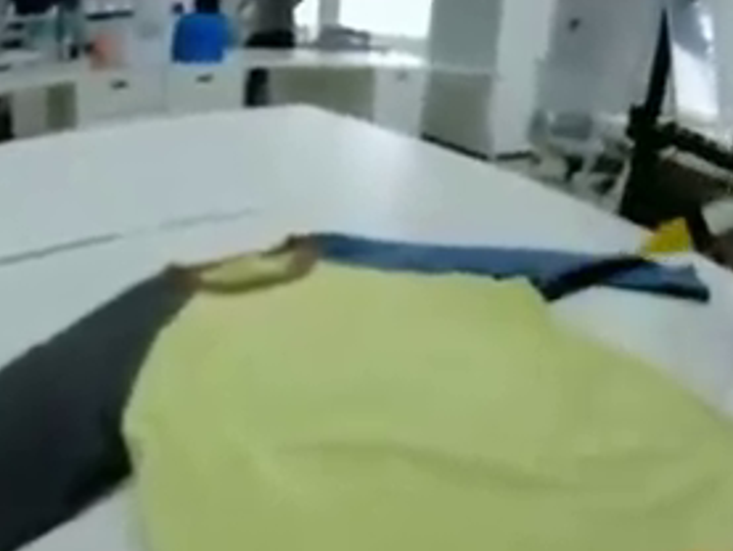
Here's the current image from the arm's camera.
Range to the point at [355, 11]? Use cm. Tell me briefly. Close to 569.1 cm.
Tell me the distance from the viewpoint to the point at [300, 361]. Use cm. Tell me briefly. Around 34.9 cm.
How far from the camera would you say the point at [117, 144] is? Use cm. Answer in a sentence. It's 85.5 cm away.
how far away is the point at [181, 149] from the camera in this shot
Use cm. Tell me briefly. Roughly 83.1 cm from the viewpoint.
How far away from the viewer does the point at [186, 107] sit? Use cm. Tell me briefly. Roughly 237.9 cm from the viewpoint.
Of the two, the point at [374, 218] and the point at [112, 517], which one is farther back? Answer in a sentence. The point at [374, 218] is the farther one.
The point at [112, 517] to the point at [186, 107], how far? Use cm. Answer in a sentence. That's roughly 242.9 cm.
